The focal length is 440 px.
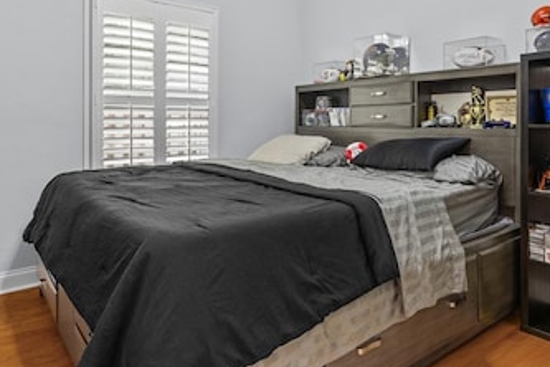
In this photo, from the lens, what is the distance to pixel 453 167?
98.3 inches

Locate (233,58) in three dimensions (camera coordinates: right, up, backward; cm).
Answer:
(-38, 118, -397)

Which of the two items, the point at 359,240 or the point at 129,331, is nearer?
the point at 129,331

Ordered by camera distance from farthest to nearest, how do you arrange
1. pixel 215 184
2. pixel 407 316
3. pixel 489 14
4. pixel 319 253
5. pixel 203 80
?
pixel 203 80 → pixel 489 14 → pixel 215 184 → pixel 407 316 → pixel 319 253

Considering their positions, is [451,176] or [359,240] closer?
[359,240]

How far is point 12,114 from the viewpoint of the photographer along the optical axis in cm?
299

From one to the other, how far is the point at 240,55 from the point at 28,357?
2.80 metres

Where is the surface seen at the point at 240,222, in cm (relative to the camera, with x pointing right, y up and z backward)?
(-11, -11, -143)

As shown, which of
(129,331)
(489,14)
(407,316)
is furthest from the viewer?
(489,14)

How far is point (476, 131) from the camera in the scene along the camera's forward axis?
271 centimetres

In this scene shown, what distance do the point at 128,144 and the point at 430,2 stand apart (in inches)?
102

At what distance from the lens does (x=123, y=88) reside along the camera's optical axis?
3.37 m

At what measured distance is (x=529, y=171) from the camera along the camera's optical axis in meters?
2.33

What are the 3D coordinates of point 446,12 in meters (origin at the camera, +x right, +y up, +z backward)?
(1.29, 1.28, -3.06)

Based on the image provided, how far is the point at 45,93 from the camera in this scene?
10.1 ft

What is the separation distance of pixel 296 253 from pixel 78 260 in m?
0.86

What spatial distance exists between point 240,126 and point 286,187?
7.08ft

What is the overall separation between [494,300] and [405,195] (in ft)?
3.23

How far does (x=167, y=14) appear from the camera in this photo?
350cm

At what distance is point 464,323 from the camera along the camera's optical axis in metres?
2.27

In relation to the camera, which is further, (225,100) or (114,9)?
(225,100)

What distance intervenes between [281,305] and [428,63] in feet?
8.26

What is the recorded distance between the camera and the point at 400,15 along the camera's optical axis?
11.2ft
